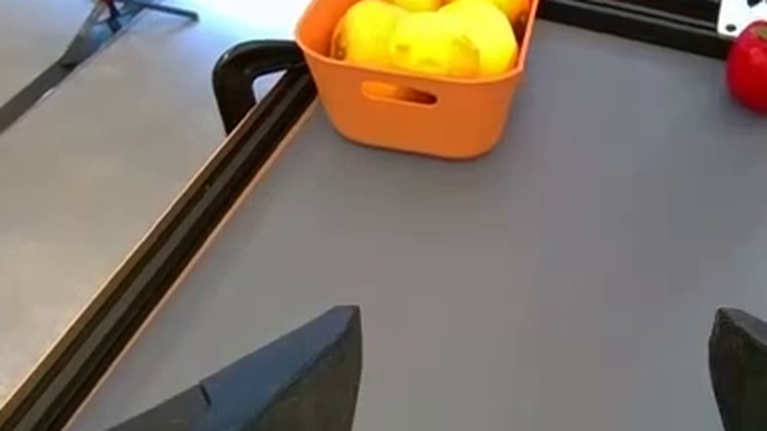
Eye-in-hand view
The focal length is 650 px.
**So if I just push forward from here, do I pass within 0.03 m of the orange basket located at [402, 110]?
A. No
B. Yes**
A

**In gripper coordinates, how is the yellow lemon located at [432, 48] offset from the fingertips?
A. left 0.042 m, up 0.020 m, forward 0.324 m
B. right 0.042 m, down 0.020 m, forward 0.324 m
C. left 0.042 m, down 0.020 m, forward 0.324 m
D. right 0.042 m, up 0.020 m, forward 0.324 m**
A

**What is the projected distance from the fingertips to the orange basket along the approach direction?
A. 0.310 m
B. 0.069 m
C. 0.188 m
D. 0.114 m**
A

